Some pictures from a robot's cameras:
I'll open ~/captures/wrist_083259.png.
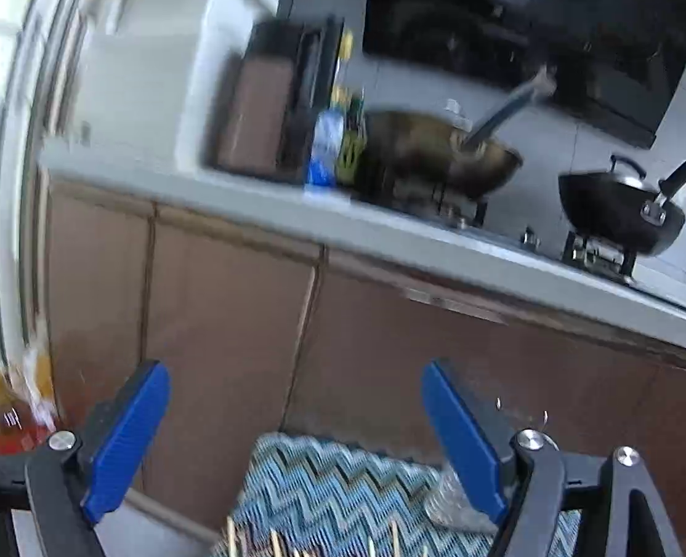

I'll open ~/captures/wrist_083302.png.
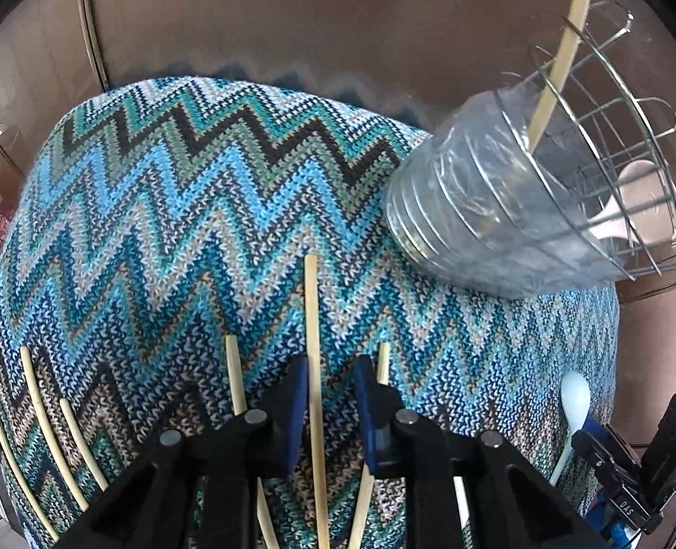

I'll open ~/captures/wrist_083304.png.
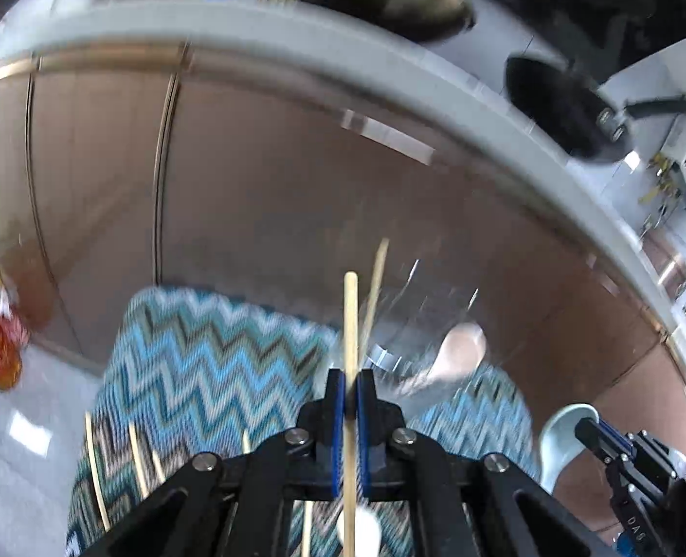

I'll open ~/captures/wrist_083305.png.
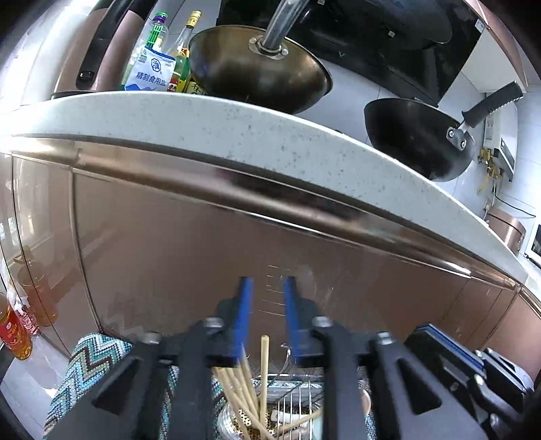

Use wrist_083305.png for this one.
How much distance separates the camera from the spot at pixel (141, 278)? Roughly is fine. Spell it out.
One hundred ninety-four millimetres
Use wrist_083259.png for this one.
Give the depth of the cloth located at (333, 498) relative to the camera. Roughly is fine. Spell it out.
Four hundred thirty-five millimetres
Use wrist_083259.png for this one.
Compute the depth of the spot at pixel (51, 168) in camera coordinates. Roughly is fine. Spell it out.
Five hundred five millimetres
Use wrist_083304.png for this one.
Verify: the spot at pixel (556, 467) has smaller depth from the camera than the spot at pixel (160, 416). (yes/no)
Yes
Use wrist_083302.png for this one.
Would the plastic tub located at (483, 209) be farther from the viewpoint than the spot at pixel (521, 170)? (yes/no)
Yes
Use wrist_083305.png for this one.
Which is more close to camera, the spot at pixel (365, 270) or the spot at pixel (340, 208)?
The spot at pixel (340, 208)
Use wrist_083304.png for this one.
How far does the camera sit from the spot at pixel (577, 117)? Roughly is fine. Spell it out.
Three hundred forty-two millimetres
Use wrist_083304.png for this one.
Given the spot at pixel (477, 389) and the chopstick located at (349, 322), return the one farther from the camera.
The spot at pixel (477, 389)
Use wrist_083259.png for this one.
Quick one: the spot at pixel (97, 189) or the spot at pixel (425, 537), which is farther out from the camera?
The spot at pixel (97, 189)
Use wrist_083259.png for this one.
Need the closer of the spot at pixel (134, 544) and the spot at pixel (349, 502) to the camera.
The spot at pixel (349, 502)
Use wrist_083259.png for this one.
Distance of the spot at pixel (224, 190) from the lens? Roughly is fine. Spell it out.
Four hundred sixty-seven millimetres
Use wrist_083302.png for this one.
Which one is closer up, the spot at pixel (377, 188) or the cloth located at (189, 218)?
The cloth located at (189, 218)
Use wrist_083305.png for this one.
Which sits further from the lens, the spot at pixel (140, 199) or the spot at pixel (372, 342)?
The spot at pixel (140, 199)
